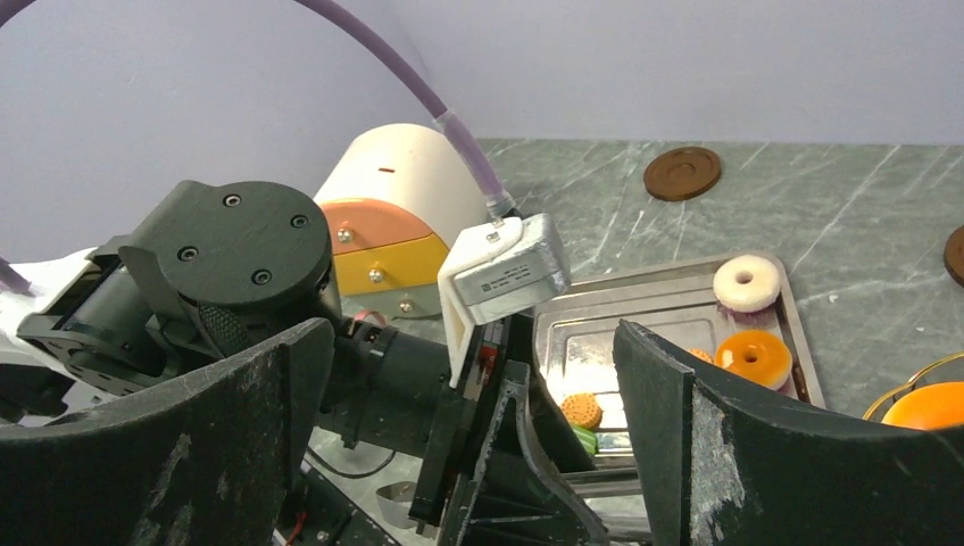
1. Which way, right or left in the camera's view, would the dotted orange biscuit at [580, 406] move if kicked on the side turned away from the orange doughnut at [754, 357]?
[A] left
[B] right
[B]
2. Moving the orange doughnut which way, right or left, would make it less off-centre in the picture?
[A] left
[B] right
[A]
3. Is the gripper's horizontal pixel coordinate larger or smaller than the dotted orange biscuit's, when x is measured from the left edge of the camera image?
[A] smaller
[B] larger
[A]
